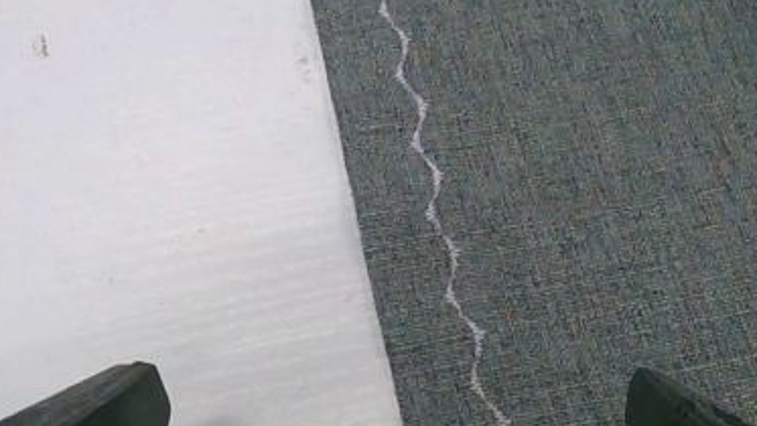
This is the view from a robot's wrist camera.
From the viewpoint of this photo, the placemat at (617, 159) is twenty centimetres away.
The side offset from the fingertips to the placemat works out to five centimetres right.
